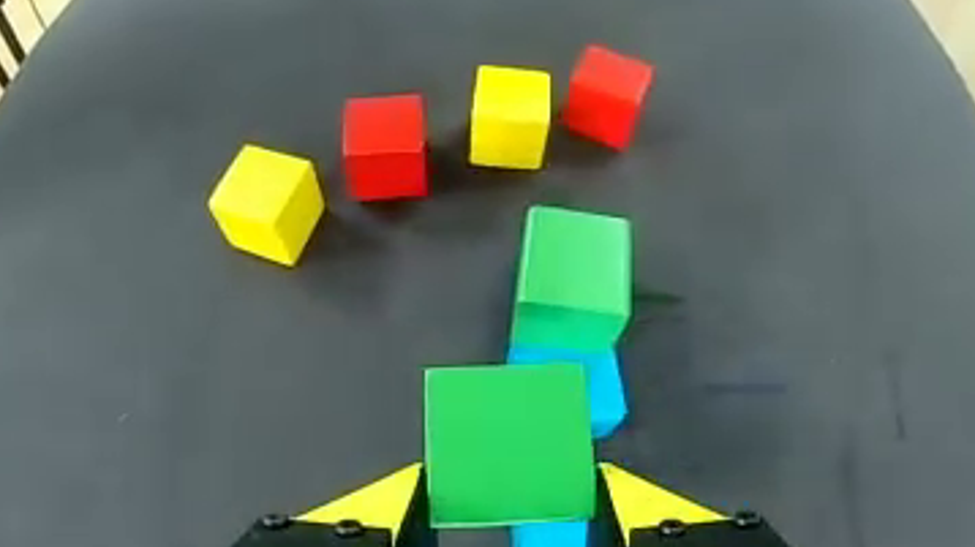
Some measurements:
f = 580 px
Query: Estimate the green cube at pixel column 505, row 425's real width, not how big it looks in the image. Measure in inches.
Result: 1.1 inches
Query: Which is nearer to us in this shot, the solid red cube at pixel column 385, row 126 or the green cube at pixel column 505, row 425?
Result: the green cube
Query: What's the range from the camera to the yellow cube at pixel column 270, row 202 in inches?
Result: 7.3 inches
